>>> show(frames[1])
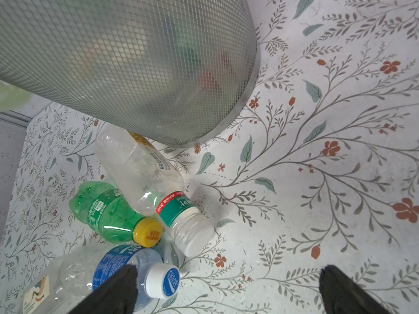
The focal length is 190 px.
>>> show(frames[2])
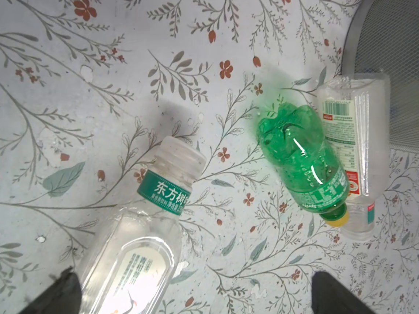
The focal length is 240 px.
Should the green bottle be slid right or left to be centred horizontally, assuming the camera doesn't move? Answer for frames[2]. left
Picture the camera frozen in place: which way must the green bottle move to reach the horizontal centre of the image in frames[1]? right
